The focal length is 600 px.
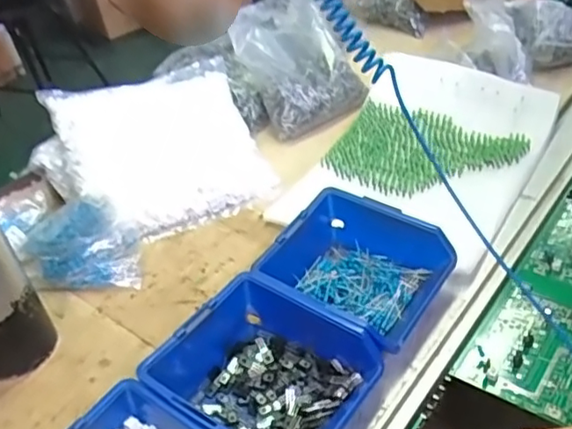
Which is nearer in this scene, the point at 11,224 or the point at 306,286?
the point at 306,286

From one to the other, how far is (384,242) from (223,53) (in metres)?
0.359

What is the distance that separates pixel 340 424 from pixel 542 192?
31.9 centimetres

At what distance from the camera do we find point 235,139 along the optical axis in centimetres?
67.2

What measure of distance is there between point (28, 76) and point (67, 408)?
2.551m

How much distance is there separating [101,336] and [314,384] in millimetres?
193

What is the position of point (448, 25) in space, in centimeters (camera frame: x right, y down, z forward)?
(25.0, -29.0, 90.4)

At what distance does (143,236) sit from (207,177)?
8.8 cm

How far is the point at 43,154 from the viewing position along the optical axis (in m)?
0.645

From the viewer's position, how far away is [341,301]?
50.4 cm

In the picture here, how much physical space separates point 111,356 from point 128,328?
0.030 m

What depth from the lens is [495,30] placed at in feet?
2.359

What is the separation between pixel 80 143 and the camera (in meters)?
0.610

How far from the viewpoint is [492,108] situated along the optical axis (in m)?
0.661

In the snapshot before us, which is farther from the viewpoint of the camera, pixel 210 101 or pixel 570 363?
pixel 210 101

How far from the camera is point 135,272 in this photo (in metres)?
0.560

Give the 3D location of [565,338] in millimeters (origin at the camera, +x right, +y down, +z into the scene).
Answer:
(216, 96, 449)

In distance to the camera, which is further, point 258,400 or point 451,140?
point 451,140

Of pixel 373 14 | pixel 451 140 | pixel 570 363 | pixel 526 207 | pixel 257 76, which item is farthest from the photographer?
pixel 373 14

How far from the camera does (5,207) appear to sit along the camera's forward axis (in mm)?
585

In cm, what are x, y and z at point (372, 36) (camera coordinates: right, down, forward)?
(13.9, -28.6, 95.3)

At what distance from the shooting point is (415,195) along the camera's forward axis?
2.011 feet

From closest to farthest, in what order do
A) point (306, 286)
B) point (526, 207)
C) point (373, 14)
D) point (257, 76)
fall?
1. point (306, 286)
2. point (526, 207)
3. point (257, 76)
4. point (373, 14)
